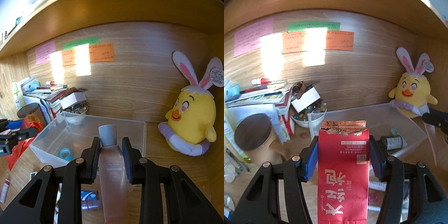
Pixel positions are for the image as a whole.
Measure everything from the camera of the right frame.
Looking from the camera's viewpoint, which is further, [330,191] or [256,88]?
[256,88]

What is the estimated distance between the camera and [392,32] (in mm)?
259

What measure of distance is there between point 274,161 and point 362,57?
1.209ft

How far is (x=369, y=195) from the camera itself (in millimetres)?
153

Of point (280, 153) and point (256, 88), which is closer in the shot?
point (280, 153)

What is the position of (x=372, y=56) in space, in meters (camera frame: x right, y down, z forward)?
(0.119, -0.190, 0.308)

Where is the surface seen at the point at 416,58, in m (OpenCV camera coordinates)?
(0.361, -0.248, 0.330)

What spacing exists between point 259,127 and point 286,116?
98 millimetres

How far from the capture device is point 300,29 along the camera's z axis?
21.0cm

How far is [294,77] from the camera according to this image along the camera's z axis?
289 millimetres

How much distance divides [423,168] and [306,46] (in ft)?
1.09

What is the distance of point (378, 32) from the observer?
257 millimetres

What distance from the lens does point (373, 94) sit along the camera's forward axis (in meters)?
0.41

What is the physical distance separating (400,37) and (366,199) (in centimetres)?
47.9

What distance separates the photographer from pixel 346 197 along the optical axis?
0.08 m

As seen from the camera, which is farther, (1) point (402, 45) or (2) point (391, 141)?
(1) point (402, 45)

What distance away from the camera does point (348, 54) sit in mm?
290
